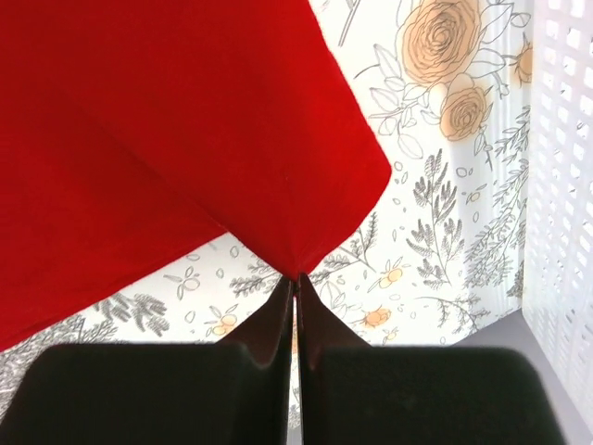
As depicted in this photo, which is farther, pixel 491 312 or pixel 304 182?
pixel 491 312

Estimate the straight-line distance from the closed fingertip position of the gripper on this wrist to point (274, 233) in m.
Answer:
0.02

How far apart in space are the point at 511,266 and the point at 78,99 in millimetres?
284

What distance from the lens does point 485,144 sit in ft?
0.64

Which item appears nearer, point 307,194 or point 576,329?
point 307,194

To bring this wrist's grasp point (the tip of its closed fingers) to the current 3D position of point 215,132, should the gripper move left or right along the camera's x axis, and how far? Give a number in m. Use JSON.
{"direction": "left", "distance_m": 0.031}

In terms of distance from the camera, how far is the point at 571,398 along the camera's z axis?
24.2cm

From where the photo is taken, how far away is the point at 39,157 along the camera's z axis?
13.4cm

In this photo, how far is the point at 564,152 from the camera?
0.16 metres

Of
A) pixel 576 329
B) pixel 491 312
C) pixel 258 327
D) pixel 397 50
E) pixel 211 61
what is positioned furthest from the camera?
pixel 491 312

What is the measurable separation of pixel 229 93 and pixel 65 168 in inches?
2.75

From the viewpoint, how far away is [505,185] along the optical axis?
8.54 inches

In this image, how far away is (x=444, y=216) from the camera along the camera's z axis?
0.22m

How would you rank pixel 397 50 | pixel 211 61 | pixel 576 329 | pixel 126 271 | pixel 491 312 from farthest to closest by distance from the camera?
pixel 491 312 → pixel 576 329 → pixel 126 271 → pixel 397 50 → pixel 211 61

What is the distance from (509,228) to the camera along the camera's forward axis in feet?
0.79

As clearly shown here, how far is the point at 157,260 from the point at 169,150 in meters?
0.06

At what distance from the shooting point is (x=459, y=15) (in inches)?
5.95

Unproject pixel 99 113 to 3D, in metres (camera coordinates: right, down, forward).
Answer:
(-0.072, -0.041, 0.132)

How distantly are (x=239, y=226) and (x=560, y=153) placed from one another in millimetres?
149

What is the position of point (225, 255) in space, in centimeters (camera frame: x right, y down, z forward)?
(-3.6, 1.5, 18.7)

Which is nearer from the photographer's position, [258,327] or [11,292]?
[258,327]

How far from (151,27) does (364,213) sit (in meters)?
0.13

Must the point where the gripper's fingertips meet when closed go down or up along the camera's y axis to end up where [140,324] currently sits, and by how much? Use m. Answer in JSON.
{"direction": "down", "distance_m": 0.034}

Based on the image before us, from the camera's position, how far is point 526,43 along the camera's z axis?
16.7 centimetres

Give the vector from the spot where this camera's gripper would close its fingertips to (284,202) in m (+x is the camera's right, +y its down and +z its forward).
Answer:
(-0.004, -0.030, 0.014)

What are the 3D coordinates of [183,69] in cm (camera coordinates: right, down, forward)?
(-4.1, -5.7, 13.0)

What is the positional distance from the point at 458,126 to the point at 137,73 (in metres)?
0.15
